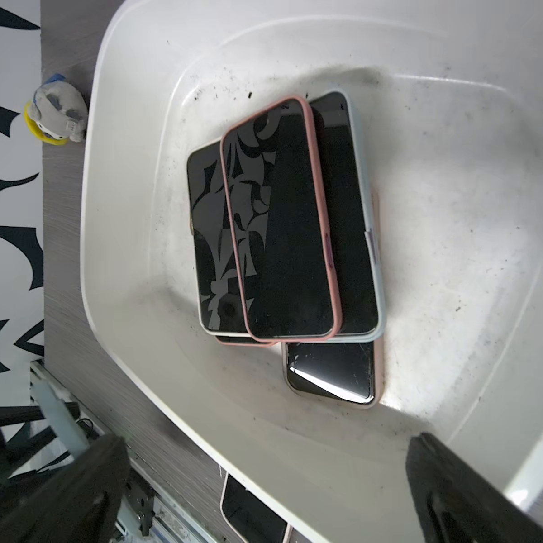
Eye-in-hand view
How much approach distance remains between the fingertips and the pink-cased phone near (283,102) (mm)? Use a full sentence.
The approach depth from the fingertips to the pink-cased phone near (283,102) is about 155mm.

What lateral and vertical jog brings the TCP onto the line toward the pink-cased phone near (283,102) (mm)? Use a full sentence.
Centering the claw on the pink-cased phone near (283,102) means moving it 2mm to the right and 92mm up.

